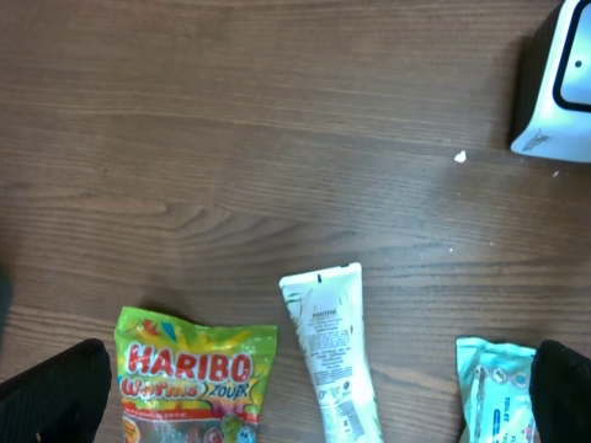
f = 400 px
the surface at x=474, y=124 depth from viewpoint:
38 centimetres.
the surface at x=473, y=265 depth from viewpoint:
37 centimetres.
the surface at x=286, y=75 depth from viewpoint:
40 centimetres.
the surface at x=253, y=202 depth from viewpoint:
39 centimetres.
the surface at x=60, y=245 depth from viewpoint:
41 centimetres.
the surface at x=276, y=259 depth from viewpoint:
39 centimetres.
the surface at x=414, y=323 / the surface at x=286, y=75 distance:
27 centimetres.
